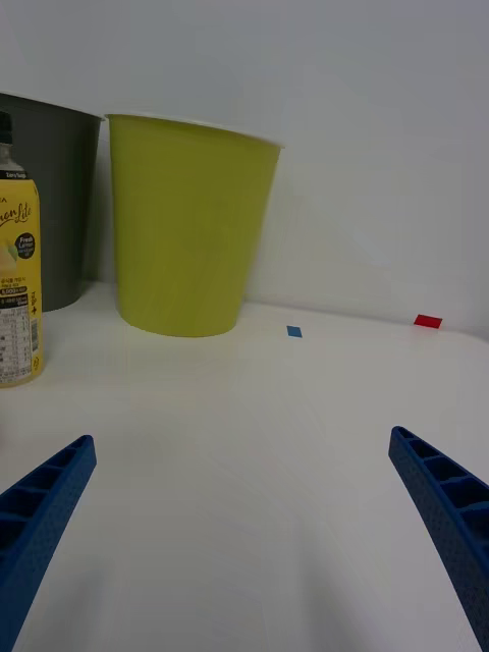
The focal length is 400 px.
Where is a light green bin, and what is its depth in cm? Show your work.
Pixel: (188, 220)
Endpoints: (160, 334), (195, 125)
Size in pixels = √((195 - 160)² + (334 - 125)²) = 212 px
Actual size ≈ 22.7 cm
Distance from the camera = focal length × actual size / size in pixels = 400 × 22.7 / 212 = 42.8 cm
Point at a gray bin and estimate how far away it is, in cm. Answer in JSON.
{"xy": [60, 153], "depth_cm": 41.0}
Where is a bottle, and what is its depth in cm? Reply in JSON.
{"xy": [20, 333], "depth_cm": 31.3}
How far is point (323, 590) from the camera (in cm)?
20.6
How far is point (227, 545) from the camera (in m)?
0.22
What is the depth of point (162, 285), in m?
0.45
